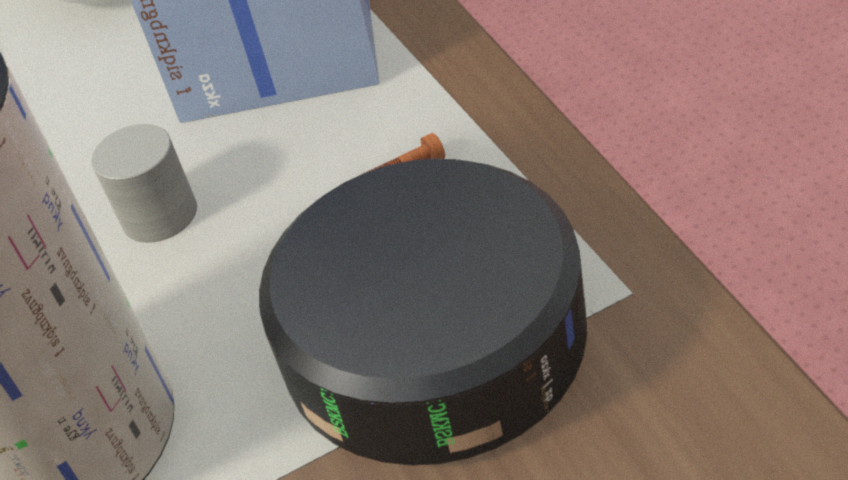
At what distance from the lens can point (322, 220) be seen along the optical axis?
1.082 ft

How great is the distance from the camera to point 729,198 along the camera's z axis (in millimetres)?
1427

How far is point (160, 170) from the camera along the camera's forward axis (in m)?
0.370

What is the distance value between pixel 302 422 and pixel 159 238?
0.092m

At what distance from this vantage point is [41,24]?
1.598ft

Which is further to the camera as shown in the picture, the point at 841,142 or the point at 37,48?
the point at 841,142

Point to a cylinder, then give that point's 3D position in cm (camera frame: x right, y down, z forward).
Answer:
(144, 182), at (-8.5, -1.8, 36.9)

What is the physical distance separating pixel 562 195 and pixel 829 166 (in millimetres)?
1153

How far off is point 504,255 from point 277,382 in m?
0.077

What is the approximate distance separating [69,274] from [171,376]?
0.258 ft

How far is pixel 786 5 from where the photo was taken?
1661 mm

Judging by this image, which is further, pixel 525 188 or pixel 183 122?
pixel 183 122

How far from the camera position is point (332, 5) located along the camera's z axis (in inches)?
15.69

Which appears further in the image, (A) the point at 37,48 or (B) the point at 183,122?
(A) the point at 37,48

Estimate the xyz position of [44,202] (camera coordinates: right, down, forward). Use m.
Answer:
(-0.083, -0.008, 0.264)

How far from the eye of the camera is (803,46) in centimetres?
159.5

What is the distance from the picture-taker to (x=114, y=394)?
29.8 centimetres

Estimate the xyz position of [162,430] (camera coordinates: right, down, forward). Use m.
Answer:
(-0.069, 0.051, 0.322)
